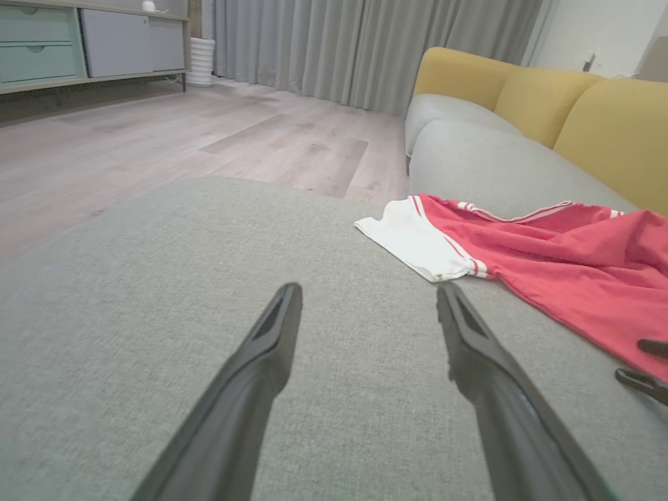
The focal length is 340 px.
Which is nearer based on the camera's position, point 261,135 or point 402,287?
point 402,287

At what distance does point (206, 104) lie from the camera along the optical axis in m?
2.50

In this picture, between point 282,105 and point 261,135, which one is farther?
point 282,105

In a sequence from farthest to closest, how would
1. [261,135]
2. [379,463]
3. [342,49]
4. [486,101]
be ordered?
[342,49]
[486,101]
[261,135]
[379,463]

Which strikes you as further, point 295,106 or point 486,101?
point 295,106

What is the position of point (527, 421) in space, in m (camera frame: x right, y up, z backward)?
(0.036, -0.032, -0.058)

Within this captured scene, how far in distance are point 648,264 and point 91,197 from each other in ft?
4.55

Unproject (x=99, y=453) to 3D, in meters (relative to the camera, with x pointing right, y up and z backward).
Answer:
(-0.117, -0.102, -0.171)

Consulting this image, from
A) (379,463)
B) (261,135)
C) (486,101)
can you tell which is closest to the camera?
(379,463)

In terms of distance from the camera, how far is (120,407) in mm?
190

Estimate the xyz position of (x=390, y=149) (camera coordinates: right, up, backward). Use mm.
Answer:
(381, 684, -2297)

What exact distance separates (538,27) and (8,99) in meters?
3.86

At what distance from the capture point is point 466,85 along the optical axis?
8.212ft

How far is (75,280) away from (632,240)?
56.1 centimetres

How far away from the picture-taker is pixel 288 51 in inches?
138.18

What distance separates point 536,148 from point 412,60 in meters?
2.58

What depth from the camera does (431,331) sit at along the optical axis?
0.26 meters

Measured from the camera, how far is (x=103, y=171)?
1.31 metres

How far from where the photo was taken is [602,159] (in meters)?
1.08

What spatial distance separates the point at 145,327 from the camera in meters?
0.24

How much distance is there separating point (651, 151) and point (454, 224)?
925 millimetres

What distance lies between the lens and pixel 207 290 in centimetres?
27.2

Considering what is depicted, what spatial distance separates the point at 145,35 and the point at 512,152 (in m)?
2.29
